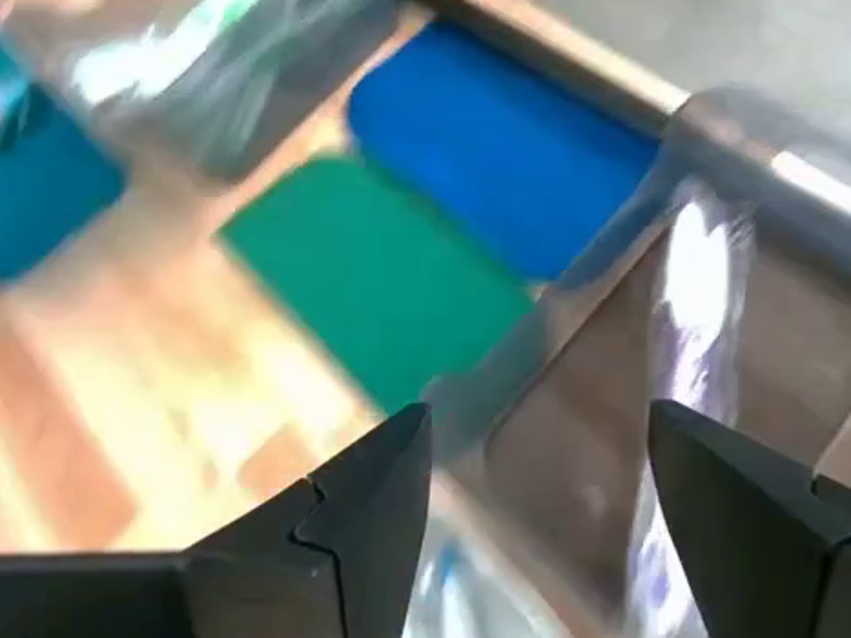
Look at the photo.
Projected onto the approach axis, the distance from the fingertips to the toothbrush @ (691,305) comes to 0.156 meters.
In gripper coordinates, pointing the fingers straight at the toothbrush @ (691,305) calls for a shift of 0.078 meters right and 0.032 meters down.
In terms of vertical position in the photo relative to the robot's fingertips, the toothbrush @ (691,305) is further up.
